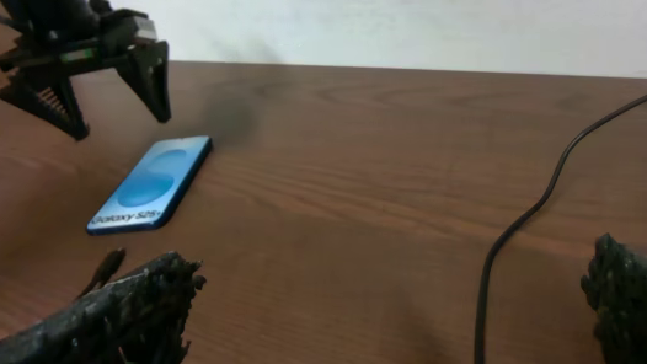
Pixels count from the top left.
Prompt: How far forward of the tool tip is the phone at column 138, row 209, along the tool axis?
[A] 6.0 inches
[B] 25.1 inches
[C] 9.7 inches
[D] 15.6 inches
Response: [C] 9.7 inches

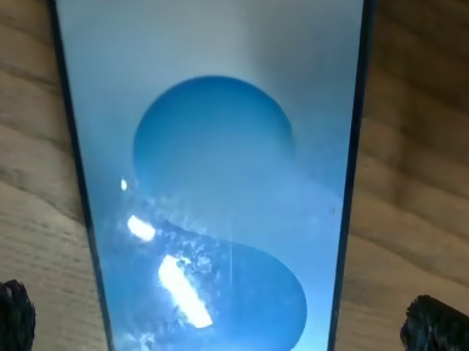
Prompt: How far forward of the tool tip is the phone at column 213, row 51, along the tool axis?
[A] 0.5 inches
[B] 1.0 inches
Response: [B] 1.0 inches

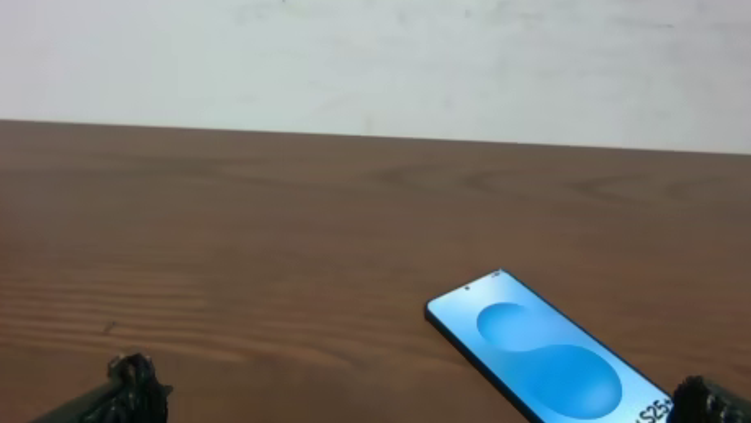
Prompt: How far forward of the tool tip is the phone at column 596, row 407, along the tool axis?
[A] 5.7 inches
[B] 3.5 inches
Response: [A] 5.7 inches

